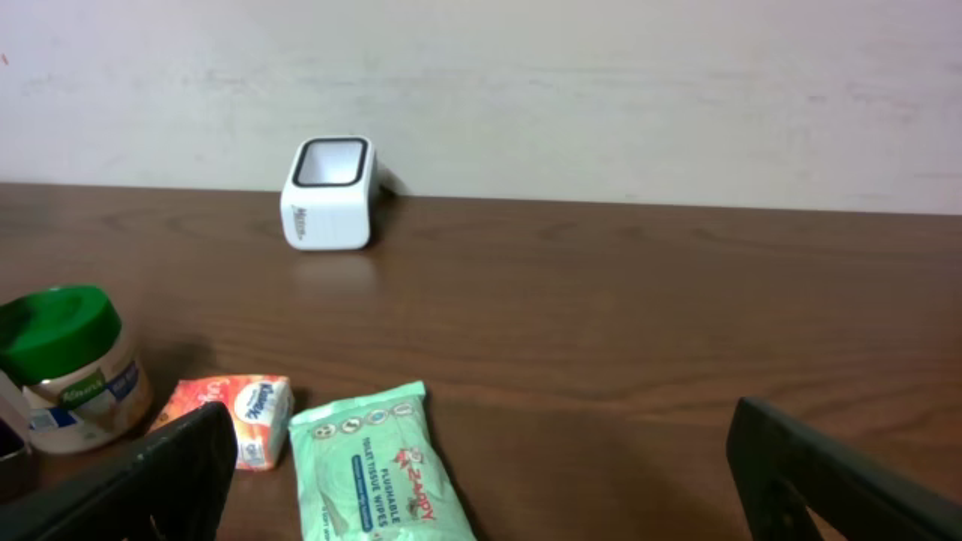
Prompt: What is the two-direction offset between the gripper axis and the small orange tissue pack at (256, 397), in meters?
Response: 0.131 m left, then 0.117 m down.

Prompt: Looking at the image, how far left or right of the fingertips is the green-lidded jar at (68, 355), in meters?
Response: 0.226 m left.

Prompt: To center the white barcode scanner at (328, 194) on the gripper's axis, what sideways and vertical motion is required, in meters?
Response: 0.148 m left, then 0.061 m down.

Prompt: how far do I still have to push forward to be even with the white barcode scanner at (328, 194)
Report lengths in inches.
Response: 15.4 in.

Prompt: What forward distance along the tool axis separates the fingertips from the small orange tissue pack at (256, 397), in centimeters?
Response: 15.6 cm.

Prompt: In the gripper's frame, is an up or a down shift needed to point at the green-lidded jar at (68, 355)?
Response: Down.

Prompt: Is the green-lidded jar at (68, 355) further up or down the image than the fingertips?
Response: Up.

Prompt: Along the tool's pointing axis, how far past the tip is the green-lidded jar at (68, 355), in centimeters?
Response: 14.8 cm.

